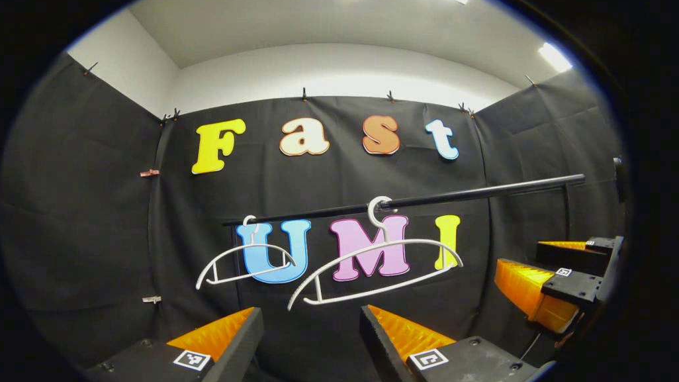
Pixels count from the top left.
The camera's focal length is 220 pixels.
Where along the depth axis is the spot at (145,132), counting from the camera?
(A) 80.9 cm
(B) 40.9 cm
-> (A) 80.9 cm
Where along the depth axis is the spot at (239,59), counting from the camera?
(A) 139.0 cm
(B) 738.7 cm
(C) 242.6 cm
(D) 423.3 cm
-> (A) 139.0 cm
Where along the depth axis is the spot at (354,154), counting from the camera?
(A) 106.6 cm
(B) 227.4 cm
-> (A) 106.6 cm
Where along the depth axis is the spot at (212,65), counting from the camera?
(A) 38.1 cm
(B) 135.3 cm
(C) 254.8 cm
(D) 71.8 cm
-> (B) 135.3 cm
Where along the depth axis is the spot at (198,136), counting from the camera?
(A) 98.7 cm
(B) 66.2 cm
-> (A) 98.7 cm
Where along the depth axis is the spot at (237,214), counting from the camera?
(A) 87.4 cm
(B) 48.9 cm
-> (A) 87.4 cm
